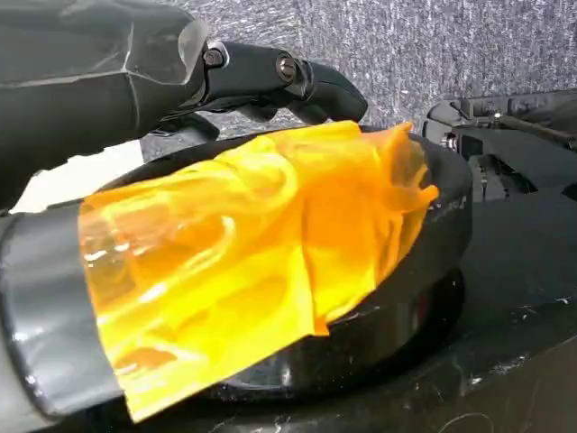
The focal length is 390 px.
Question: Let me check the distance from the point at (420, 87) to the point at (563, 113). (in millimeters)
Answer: 130

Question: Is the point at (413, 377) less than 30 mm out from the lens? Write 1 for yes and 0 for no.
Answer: 0

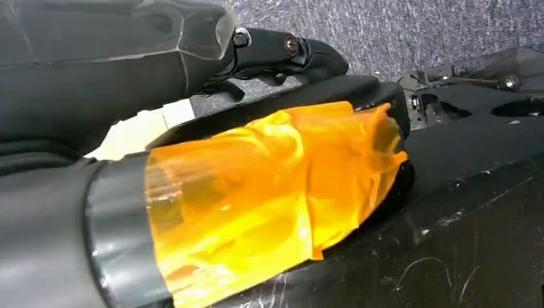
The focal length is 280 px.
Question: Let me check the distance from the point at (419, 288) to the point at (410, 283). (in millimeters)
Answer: 4

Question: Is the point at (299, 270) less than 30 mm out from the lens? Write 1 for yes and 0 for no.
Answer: 0

